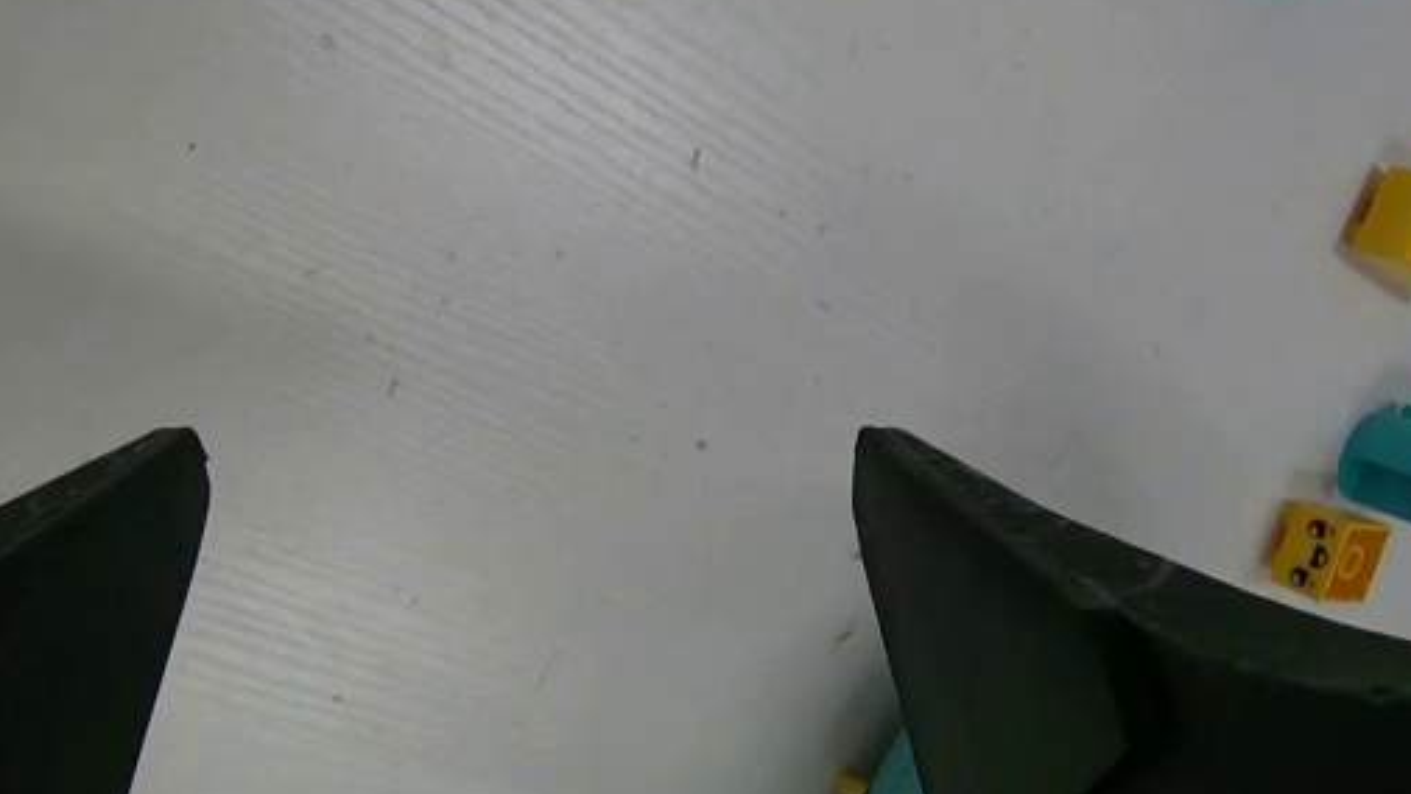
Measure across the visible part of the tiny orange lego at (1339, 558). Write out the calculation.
Real span: about 4.0 cm
Edge pixels: (1279, 538), (1377, 571)
Span in the image = sqrt((1377 - 1279)^2 + (571 - 538)^2) = 103 px
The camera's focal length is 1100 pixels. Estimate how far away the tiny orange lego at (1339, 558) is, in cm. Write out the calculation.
Depth = focal length * real span / span in the image = 1100 * 4.0 / 103 = 42.7 cm
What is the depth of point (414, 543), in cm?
25.2
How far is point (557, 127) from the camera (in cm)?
24.0
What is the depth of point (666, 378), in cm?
27.0
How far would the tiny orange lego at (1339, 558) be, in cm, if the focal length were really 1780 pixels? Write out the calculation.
Depth = focal length * real span / span in the image = 1780 * 4.0 / 103 = 69.1 cm
